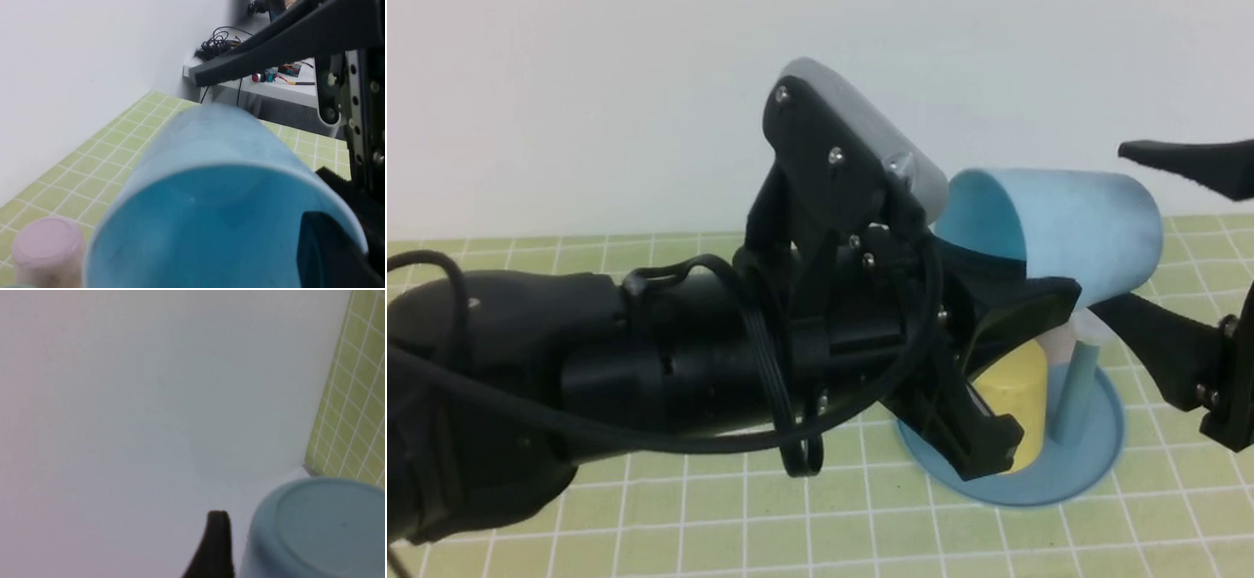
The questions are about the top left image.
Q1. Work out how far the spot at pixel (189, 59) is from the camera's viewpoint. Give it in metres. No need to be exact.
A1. Roughly 1.13 m.

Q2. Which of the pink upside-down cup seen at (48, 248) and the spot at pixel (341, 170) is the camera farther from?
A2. The spot at pixel (341, 170).

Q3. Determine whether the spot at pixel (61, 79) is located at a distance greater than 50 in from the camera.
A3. Nope.

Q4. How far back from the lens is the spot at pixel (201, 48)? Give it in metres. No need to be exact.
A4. Roughly 1.16 m.

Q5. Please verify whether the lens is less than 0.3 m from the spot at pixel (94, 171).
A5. Nope.

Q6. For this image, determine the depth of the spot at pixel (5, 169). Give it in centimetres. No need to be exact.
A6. Roughly 59 cm.

